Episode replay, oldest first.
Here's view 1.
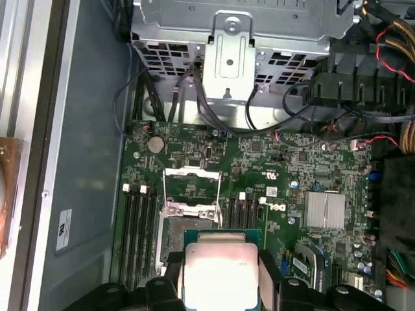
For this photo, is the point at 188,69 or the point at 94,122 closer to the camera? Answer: The point at 94,122
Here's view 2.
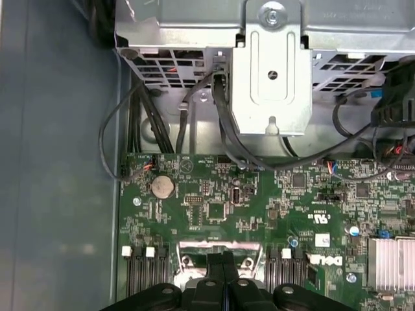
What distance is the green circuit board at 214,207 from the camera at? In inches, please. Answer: Around 9.2 inches
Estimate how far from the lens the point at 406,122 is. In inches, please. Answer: Around 6.4 inches
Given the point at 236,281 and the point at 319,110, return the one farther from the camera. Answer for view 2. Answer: The point at 319,110
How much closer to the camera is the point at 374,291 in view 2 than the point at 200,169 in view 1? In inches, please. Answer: 3.4 inches
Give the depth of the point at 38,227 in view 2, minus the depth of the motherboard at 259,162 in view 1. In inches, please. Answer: -7.5 inches
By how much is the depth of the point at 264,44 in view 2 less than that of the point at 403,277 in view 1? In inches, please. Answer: 4.6 inches
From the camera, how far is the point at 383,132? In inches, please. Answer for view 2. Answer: Around 9.1 inches
